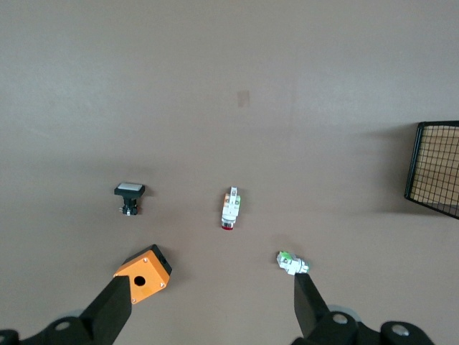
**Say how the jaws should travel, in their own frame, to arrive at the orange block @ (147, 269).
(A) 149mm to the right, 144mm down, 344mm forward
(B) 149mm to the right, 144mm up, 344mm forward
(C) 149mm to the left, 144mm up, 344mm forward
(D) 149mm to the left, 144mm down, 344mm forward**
D

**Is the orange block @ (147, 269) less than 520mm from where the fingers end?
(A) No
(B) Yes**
B

